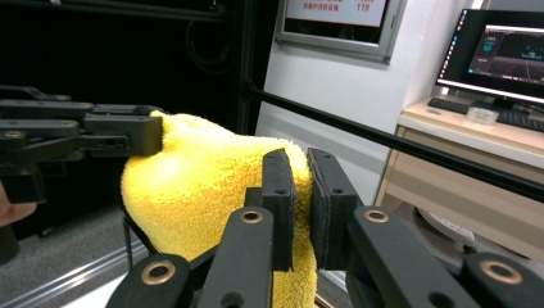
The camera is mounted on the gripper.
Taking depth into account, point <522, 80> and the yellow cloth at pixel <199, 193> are 1.596 meters apart.
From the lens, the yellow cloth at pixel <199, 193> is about 0.145 meters away.
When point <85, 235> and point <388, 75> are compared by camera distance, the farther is point <85, 235>.
